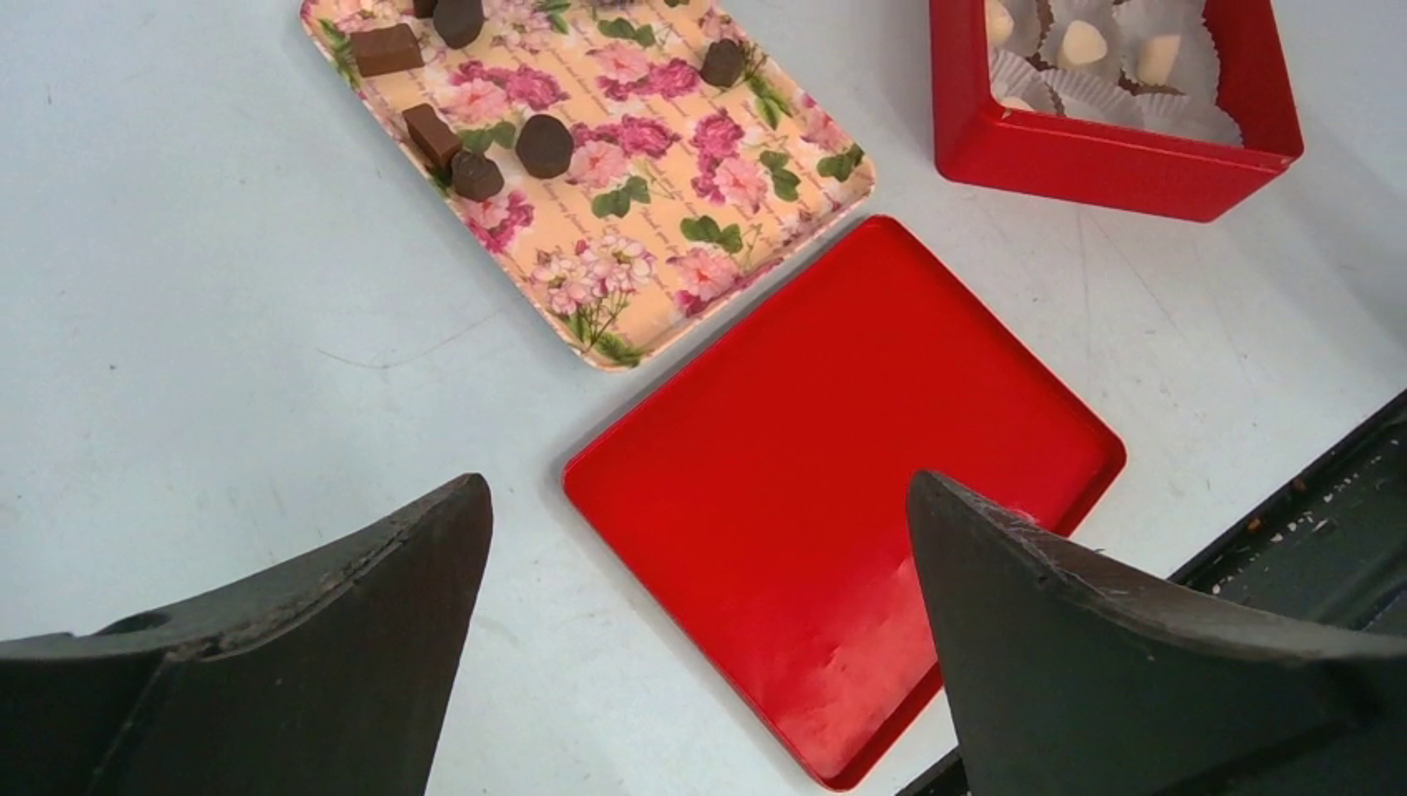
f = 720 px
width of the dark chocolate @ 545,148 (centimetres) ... 3.1
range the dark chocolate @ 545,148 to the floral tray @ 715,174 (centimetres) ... 9.9
